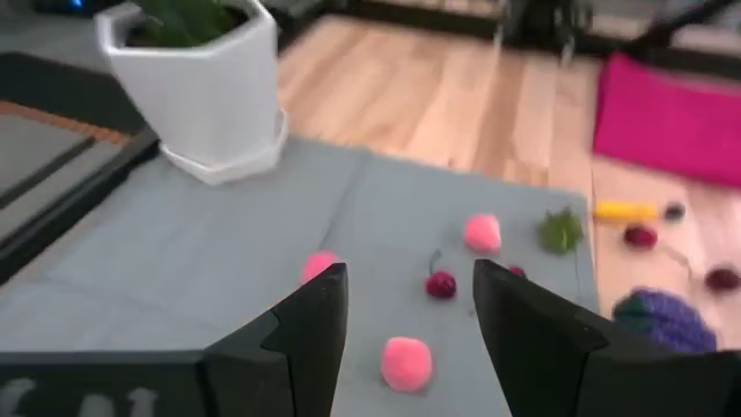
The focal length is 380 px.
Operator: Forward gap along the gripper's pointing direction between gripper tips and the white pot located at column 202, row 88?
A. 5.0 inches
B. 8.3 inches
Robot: B
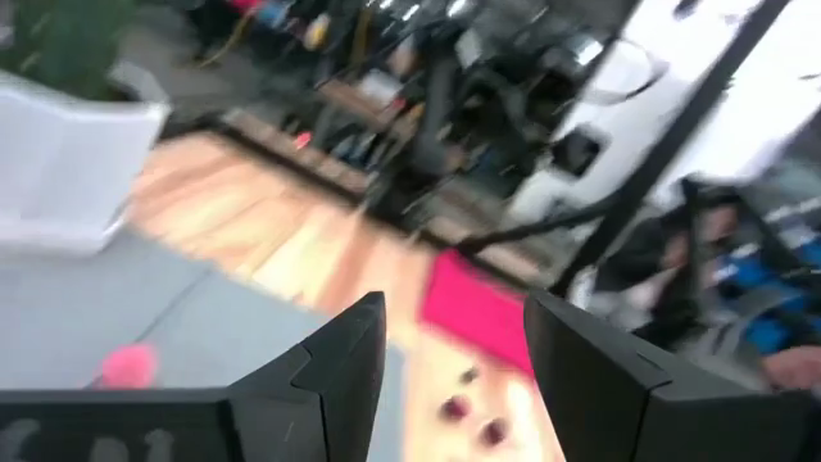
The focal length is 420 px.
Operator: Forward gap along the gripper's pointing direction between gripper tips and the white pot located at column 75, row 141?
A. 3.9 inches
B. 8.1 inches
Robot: B
